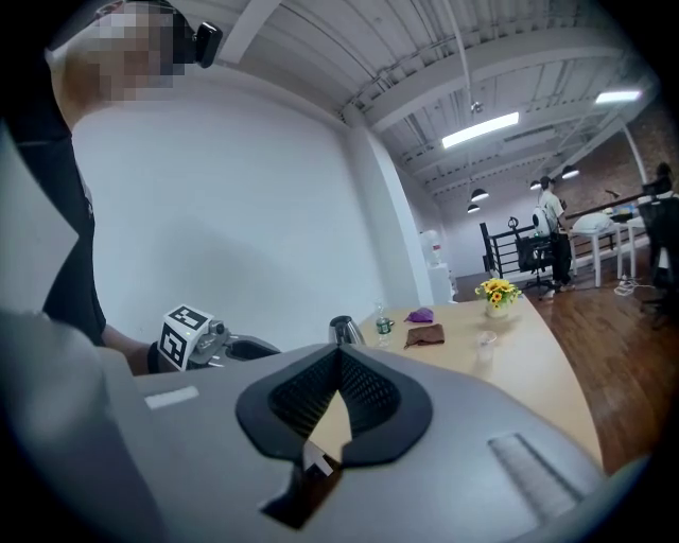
Query: Estimate, in the real 3D scene, the distance from pixel (331, 137) to pixel (358, 158). Report lengths in feet. Use a full sentence.
Result: The Euclidean distance from pixel (331, 137) to pixel (358, 158) measures 1.1 feet.
Query: Pixel (309, 140) or pixel (372, 200), farther from camera? Use a full sentence.
Result: Depth comparison of pixel (309, 140) and pixel (372, 200): the farther is pixel (372, 200).
Query: Give the depth of pixel (267, 127) relative to the camera. Report lengths in feet. Use a full sentence.
Result: Relative to the camera, pixel (267, 127) sits at a depth of 2.7 feet.
Query: distance from camera to pixel (358, 158)? Report lengths in feet. Use a full sentence.
Result: Along the camera's viewing axis, pixel (358, 158) is 4.8 feet out.
Query: Estimate how far from the lens pixel (254, 159) is. Report lengths in feet. Use a full sentence.
Result: The distance between the lens and pixel (254, 159) is 2.4 feet.
Query: Length of the straight line joining pixel (254, 159) and pixel (372, 200)? Report lengths in feet. Use a full sentence.
Result: Pixel (254, 159) and pixel (372, 200) sit about 3.5 feet from each other.
Query: Between pixel (267, 127) and pixel (309, 140), how far is it? Report lengths in feet. Use a full sentence.
Result: The distance of pixel (309, 140) from pixel (267, 127) is about 1.2 feet.
